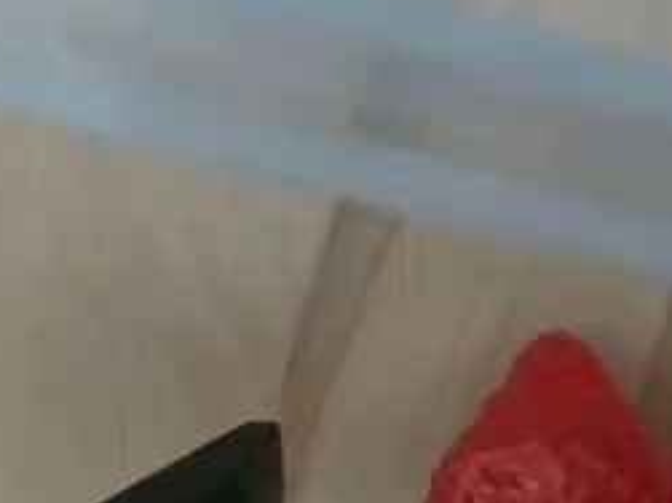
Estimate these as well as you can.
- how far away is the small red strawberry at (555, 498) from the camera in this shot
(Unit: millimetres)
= 92
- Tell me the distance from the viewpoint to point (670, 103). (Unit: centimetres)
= 11.0
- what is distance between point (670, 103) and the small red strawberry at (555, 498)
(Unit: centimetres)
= 5.4
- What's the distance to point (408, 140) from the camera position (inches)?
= 4.5
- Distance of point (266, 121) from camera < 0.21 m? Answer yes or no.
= Yes
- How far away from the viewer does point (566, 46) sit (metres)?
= 0.112
